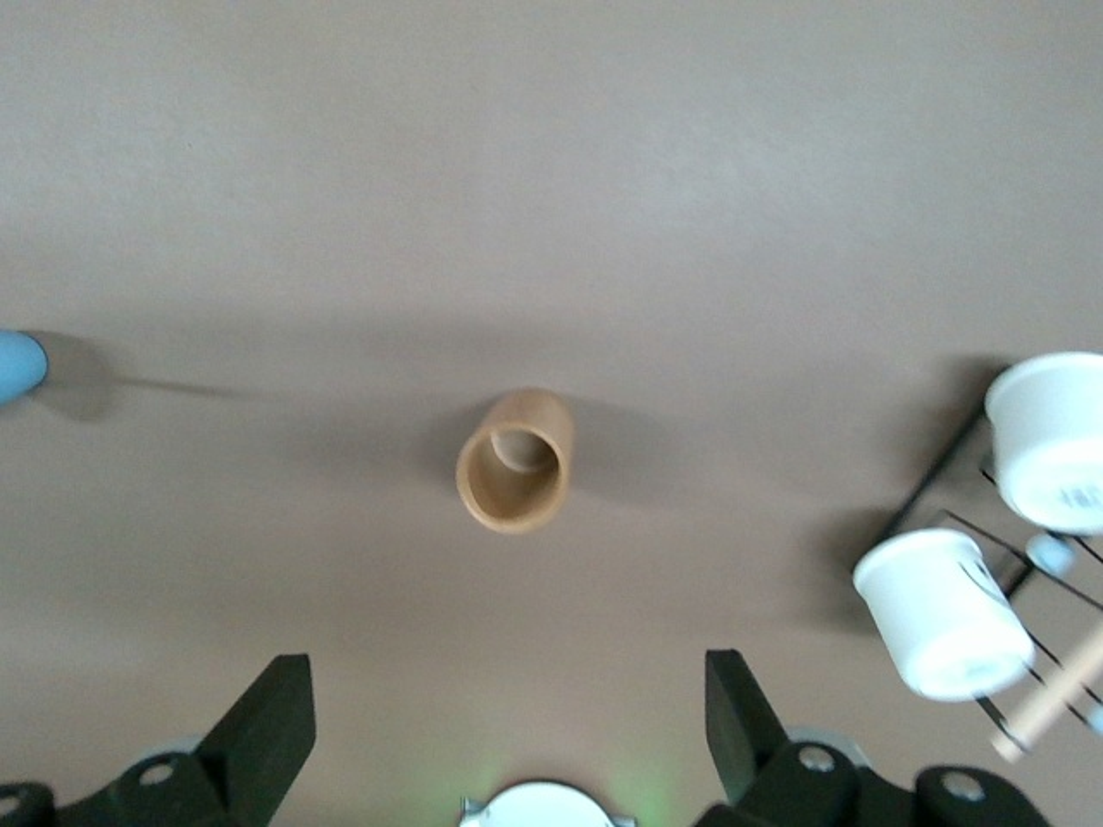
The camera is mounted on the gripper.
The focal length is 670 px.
The true width of the white cup at pixel (955, 638) is 8.4 centimeters.
The actual length of the white cup at pixel (955, 638) is close to 12.5 centimeters.
The white cup at pixel (955, 638) lies at roughly 43.8 centimeters from the camera.
